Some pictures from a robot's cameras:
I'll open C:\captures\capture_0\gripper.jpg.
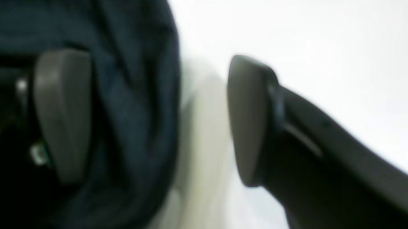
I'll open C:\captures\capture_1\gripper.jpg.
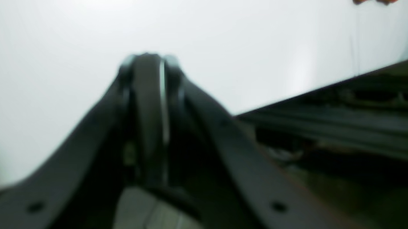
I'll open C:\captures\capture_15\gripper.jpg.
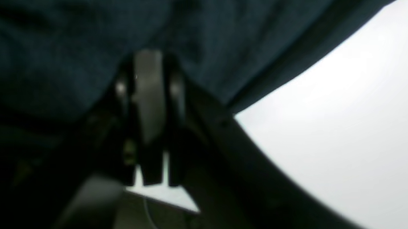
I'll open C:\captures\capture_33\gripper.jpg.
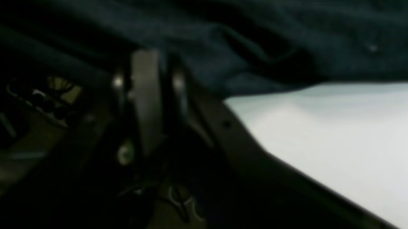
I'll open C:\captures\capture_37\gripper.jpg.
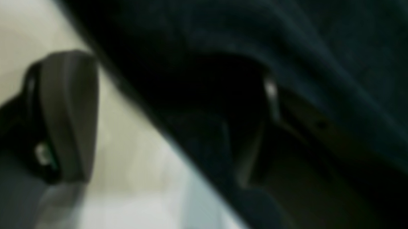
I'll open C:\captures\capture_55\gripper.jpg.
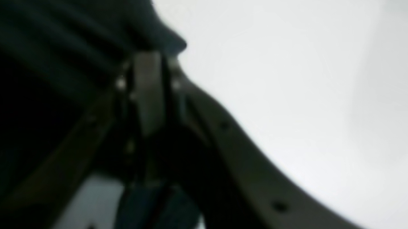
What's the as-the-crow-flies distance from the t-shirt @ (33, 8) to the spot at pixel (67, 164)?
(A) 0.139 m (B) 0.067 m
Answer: A
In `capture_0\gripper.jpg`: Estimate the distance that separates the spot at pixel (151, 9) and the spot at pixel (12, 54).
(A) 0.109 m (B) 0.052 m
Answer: B
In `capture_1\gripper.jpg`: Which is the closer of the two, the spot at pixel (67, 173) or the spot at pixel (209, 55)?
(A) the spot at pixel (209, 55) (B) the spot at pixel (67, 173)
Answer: B
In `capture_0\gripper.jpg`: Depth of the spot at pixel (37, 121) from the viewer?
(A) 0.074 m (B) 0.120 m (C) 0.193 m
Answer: A
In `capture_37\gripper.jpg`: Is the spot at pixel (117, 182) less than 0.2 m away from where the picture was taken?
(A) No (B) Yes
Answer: B
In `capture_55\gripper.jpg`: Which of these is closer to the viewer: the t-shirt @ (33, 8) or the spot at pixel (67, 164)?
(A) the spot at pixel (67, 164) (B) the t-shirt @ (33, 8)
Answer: A
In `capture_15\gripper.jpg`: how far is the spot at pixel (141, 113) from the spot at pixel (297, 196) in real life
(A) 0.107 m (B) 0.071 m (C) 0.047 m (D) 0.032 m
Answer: C
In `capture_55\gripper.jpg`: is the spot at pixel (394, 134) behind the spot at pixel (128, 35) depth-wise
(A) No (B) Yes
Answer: B
